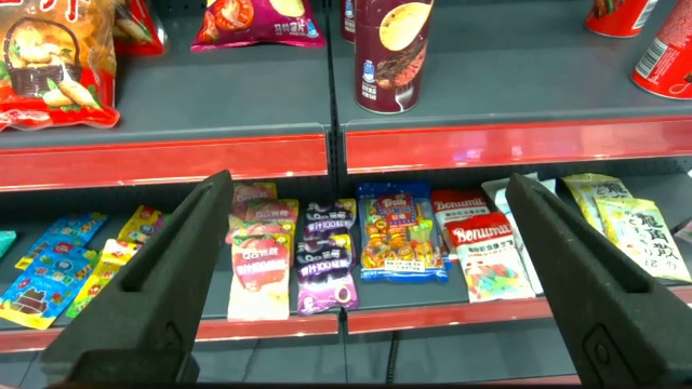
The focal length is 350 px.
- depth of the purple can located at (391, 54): 30.8 centimeters
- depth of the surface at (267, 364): 70.3 centimeters
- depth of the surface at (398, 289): 66.5 centimeters
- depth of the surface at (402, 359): 69.2 centimeters
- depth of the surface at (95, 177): 34.7 centimeters
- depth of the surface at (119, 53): 45.2 centimeters
